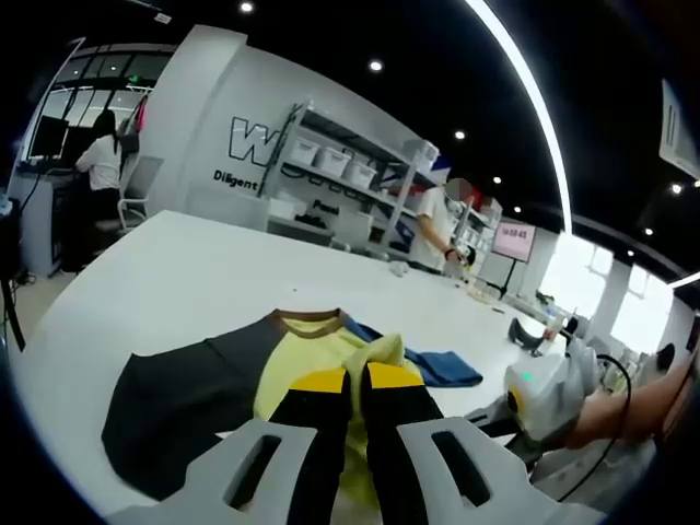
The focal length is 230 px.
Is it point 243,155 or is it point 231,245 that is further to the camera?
point 243,155

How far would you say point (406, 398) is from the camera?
7.1cm

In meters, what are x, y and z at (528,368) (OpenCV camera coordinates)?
(0.136, 0.083, 0.130)

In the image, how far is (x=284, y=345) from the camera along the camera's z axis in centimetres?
31.5

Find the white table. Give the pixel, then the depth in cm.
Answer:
(164, 275), 33.5 cm

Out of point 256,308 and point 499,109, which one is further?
point 499,109

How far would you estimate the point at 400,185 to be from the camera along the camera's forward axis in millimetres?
3141

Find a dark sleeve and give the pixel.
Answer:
(174, 399)

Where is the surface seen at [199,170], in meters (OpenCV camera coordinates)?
(-1.659, -0.983, 1.926)

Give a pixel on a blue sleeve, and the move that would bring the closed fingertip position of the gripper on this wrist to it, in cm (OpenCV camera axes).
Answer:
(438, 366), offset (15.9, 14.8, 26.5)

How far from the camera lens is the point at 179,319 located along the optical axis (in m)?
0.258

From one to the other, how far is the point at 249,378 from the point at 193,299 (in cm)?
19.5

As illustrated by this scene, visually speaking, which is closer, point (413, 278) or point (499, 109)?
point (413, 278)

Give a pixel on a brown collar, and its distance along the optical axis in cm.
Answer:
[307, 319], 40.4 cm

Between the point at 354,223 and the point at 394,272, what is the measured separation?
1.385 m

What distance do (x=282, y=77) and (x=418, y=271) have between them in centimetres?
261.9

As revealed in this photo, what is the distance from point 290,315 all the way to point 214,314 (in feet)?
0.434

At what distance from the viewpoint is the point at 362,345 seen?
38.9 centimetres

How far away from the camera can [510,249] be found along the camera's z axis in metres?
1.925

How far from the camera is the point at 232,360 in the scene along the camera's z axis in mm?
240

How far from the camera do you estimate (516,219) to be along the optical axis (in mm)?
4882
